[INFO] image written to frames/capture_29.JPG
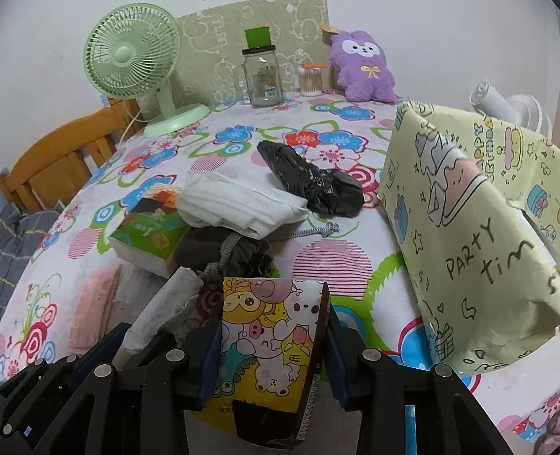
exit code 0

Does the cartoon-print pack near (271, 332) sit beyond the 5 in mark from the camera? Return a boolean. False
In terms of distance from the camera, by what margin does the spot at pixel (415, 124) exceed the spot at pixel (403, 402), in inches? 2.7
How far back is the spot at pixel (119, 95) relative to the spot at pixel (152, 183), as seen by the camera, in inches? 3.0
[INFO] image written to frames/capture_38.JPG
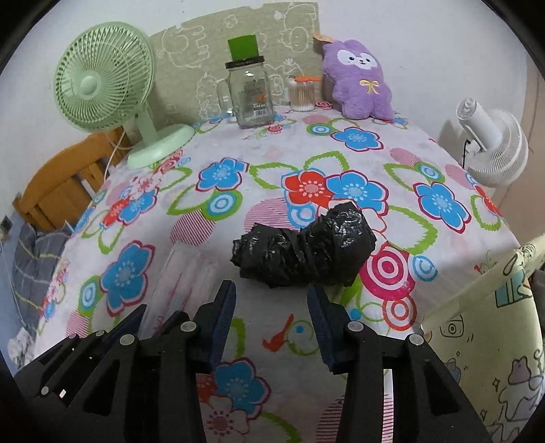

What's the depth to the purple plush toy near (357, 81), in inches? 12.0
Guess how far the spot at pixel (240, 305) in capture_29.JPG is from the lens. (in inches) 4.0
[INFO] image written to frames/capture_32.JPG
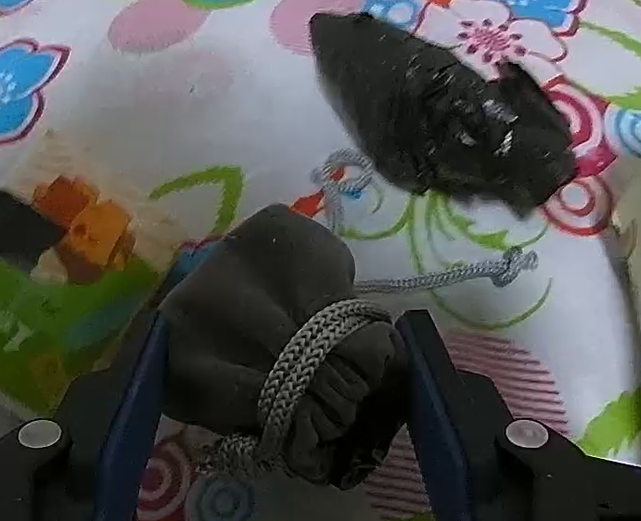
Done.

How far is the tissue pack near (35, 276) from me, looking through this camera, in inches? 5.3
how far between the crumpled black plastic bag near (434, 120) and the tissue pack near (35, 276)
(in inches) 4.6
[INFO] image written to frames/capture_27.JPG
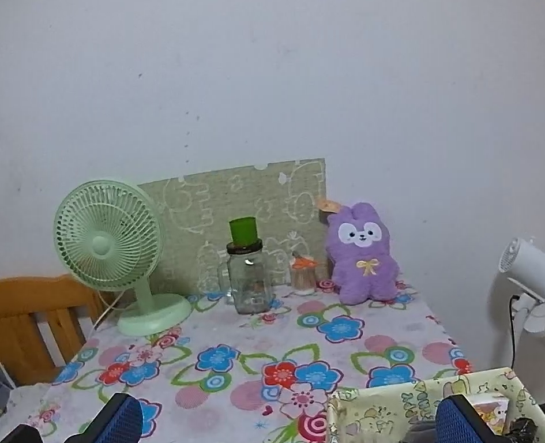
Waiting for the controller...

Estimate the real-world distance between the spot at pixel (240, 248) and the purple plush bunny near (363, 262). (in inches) 9.5
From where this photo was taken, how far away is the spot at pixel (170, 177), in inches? 31.1
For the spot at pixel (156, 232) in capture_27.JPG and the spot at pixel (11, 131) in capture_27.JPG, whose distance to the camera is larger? spot at pixel (11, 131) in capture_27.JPG
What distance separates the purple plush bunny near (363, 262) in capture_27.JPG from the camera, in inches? 26.8
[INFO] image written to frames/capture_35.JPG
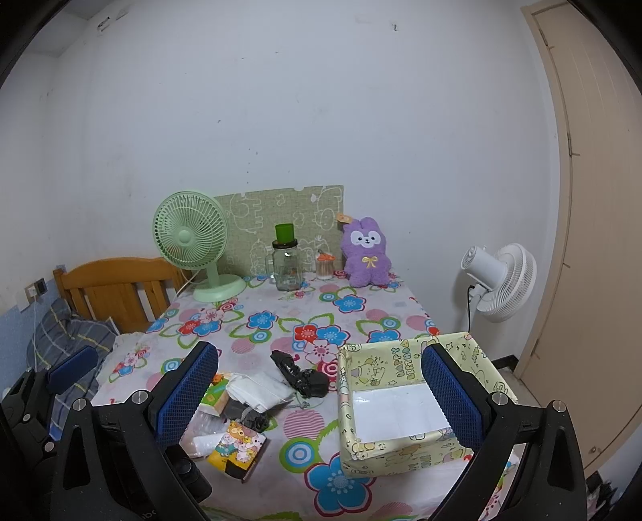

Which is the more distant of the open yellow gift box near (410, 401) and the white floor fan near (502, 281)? white floor fan
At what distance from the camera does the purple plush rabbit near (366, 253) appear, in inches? 27.4
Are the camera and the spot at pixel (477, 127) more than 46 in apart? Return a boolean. False
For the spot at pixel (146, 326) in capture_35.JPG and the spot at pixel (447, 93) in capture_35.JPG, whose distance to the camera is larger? spot at pixel (146, 326) in capture_35.JPG
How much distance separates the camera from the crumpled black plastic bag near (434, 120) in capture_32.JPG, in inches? 6.2
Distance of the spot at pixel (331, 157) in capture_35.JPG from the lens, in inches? 27.8
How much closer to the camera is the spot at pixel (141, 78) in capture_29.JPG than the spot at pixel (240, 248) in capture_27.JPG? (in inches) 12.2
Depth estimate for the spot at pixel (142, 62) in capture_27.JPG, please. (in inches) 28.8
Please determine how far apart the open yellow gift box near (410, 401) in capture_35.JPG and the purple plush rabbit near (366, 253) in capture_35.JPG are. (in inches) 17.9
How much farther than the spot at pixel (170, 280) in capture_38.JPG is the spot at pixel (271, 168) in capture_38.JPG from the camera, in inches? 5.2
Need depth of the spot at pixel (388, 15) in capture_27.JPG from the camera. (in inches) 27.5
